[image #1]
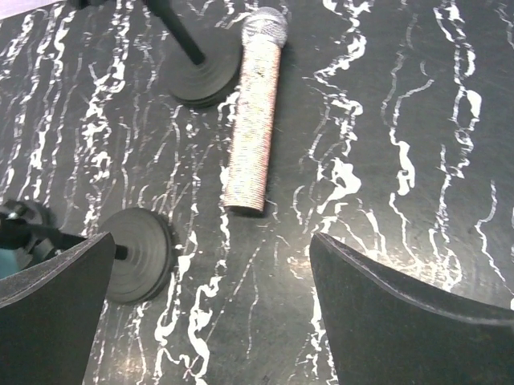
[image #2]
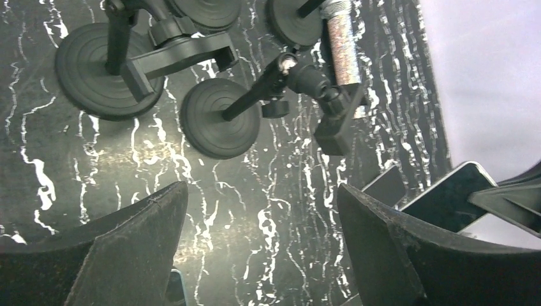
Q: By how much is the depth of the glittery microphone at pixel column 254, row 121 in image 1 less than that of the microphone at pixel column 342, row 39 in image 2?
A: 5.2 inches.
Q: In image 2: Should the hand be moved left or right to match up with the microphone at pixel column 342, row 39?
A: Right.
